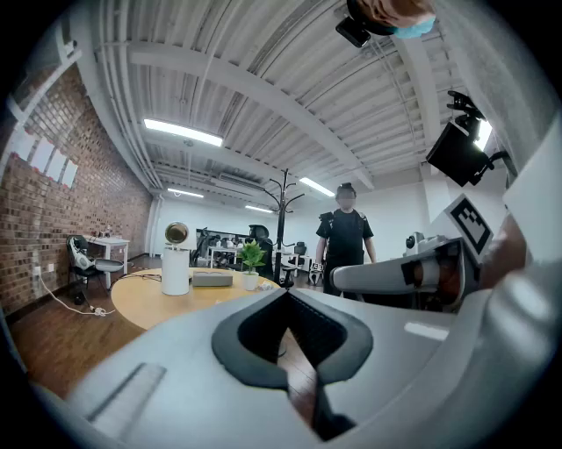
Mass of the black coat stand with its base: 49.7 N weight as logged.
From where this photo was taken, how far away is the surface at (183,256) in m? Roughly is fine.

It's roughly 0.5 metres from the lens.

Report the point-to-point distance between the surface at (378,189) and the spot near (176,262). (Unit: m) Roughly is fine.

Close to 4.2 metres.

What depth would a depth sensor at the camera report for the spot near (176,262) in m? Roughly is fine.

About 0.5 metres from the camera.

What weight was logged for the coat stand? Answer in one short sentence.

The coat stand's logged weight is 49.7 N.

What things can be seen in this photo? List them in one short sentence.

In view are a round table with a potted plant and a white cylinder on it, a coat stand, a person in dark clothes, an office chair, ceiling lights and papers on a wall.

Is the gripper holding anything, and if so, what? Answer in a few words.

It's not holding anything.

which is deeper the surface at (312,184) or the surface at (216,286)

The surface at (312,184) is more distant.

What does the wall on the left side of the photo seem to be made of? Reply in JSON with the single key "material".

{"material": "brick"}

